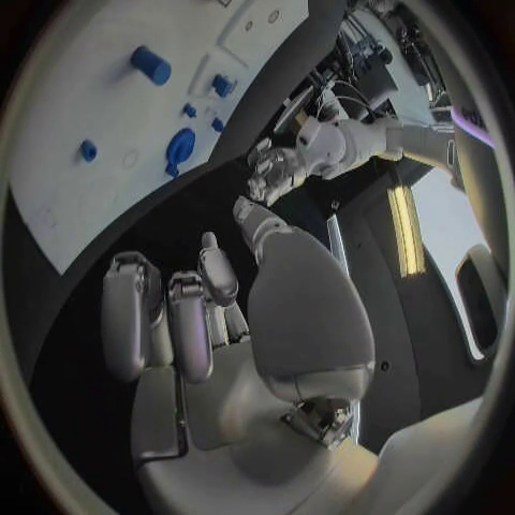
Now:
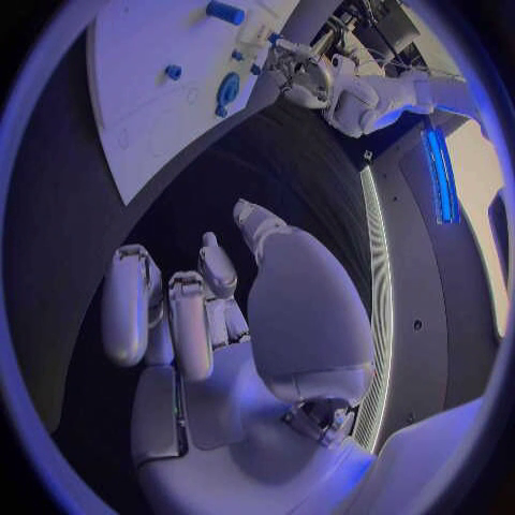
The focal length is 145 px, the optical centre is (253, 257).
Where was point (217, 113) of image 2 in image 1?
[167, 171]
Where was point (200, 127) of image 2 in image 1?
[145, 188]
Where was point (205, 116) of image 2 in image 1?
[152, 176]
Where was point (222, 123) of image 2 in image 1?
[178, 178]
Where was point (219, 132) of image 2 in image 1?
[175, 187]
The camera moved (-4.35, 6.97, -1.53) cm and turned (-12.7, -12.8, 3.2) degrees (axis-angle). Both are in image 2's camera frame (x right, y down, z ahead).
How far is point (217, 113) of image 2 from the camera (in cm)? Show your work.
Match in image 1: (167, 171)
Lens distortion: too large to triangulate
Estimated depth ≈ 23.8 cm
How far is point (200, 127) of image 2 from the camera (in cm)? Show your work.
Match in image 1: (145, 188)
Lens distortion: too large to triangulate
Estimated depth ≈ 22.8 cm
